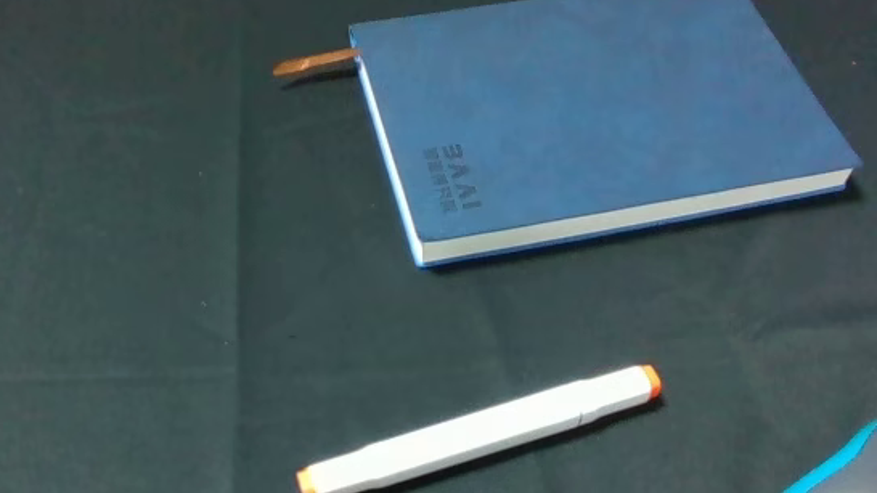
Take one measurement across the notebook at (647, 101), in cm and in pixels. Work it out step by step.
True size ~ 21.1 cm
Opposite edges: (379, 147), (800, 76)
Apparent size = sqrt((800 - 379)**2 + (147 - 76)**2) = 427 px
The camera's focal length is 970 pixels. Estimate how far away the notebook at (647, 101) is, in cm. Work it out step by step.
Depth = focal length * true size / apparent size = 970 * 21.1 / 427 = 47.9 cm
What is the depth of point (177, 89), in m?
0.515
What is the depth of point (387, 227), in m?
0.457
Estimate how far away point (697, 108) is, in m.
0.470
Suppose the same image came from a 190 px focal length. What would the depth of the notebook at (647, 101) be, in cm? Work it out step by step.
Depth = focal length * true size / apparent size = 190 * 21.1 / 427 = 9.4 cm
